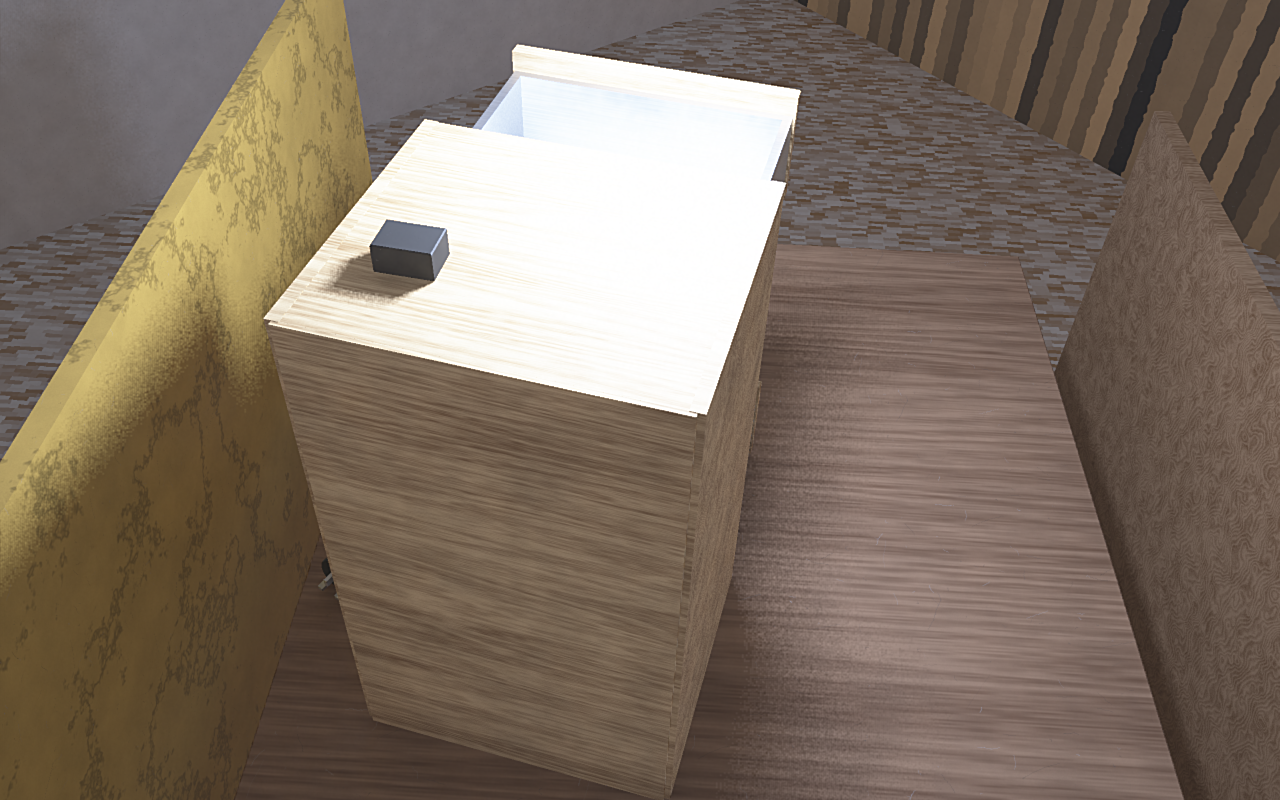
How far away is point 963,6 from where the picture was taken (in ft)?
11.81

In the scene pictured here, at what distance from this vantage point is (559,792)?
3.313 feet

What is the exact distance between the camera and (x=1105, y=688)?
3.611ft

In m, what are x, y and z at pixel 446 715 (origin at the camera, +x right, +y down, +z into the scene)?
(-0.172, 0.280, 1.009)

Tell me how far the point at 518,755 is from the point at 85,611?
1.271 feet

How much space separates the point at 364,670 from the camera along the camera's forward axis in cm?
99.4

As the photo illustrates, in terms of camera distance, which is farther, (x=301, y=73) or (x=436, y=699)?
(x=301, y=73)

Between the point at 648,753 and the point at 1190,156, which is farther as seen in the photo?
the point at 1190,156

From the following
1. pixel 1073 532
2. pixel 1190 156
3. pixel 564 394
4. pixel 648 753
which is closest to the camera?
pixel 564 394

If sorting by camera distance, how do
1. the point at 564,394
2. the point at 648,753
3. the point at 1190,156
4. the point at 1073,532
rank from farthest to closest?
the point at 1190,156 > the point at 1073,532 > the point at 648,753 > the point at 564,394

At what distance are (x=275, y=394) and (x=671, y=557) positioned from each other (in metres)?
0.63

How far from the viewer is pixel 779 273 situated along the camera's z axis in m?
1.55

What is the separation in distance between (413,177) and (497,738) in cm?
49.8

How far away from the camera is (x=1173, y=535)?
1.32 meters

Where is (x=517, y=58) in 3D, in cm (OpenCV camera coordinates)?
(-10.9, -30.4, 101.4)

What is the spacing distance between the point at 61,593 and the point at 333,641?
0.34 m

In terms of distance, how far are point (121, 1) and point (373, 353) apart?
8.514 ft

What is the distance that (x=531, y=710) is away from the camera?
0.96m

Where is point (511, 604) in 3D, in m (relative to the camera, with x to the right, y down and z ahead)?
(-0.097, 0.154, 0.859)

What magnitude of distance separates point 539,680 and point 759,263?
0.39m

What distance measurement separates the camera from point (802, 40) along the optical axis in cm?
397.0

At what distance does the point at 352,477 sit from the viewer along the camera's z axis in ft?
2.64

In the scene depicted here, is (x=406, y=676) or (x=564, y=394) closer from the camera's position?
(x=564, y=394)
